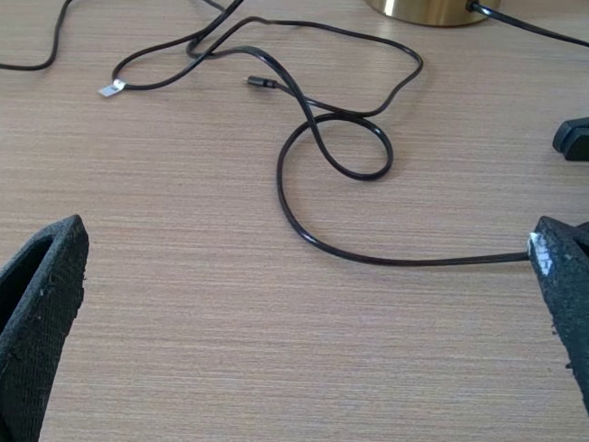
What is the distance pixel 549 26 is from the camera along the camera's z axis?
0.488 meters

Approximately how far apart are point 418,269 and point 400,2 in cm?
26.1

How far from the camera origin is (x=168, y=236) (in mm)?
311

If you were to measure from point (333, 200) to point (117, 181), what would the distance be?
12.7 centimetres

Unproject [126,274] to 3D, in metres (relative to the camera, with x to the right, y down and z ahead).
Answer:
(-0.086, 0.027, 0.292)

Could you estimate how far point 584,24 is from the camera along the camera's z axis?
0.492 metres

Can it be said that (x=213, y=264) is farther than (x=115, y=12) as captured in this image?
No

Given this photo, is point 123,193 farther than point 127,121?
No

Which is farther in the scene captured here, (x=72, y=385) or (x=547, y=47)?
(x=547, y=47)

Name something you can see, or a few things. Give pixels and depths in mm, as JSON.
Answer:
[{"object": "wooden table", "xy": [190, 360], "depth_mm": 260}]

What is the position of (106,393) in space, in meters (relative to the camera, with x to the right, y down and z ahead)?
(-0.082, 0.076, 0.246)

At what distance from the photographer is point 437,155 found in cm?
37.1

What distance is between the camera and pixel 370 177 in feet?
1.143

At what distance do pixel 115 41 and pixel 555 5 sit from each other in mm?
368

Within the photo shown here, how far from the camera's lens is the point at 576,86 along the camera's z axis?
434mm

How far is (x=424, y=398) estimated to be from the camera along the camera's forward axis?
255 mm

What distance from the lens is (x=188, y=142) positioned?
1.203 feet

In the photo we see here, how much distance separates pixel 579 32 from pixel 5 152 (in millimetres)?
442
